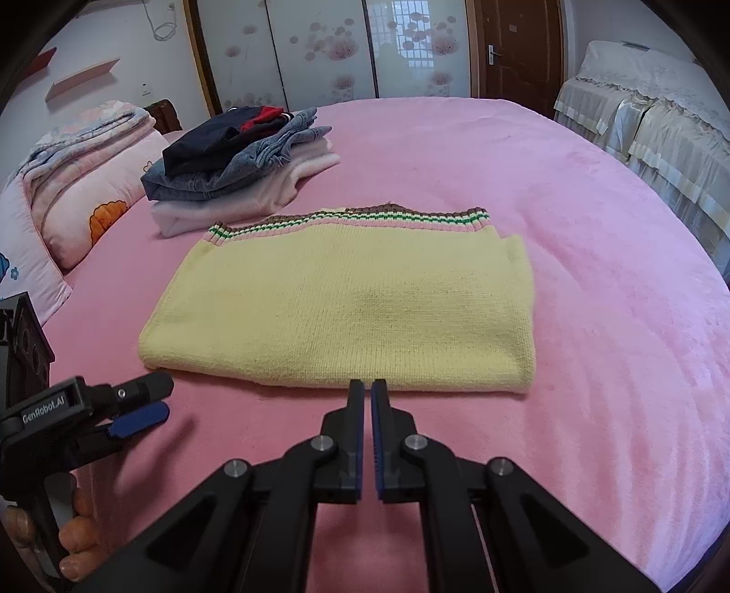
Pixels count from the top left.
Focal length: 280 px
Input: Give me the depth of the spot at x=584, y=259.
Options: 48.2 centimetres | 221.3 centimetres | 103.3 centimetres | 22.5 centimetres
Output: 22.5 centimetres
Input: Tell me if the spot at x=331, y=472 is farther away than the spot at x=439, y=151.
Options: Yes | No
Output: No
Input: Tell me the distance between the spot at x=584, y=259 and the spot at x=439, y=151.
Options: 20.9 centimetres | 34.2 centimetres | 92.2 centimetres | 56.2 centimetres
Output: 34.2 centimetres
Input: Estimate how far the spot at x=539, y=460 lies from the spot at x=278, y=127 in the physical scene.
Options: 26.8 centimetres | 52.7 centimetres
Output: 52.7 centimetres
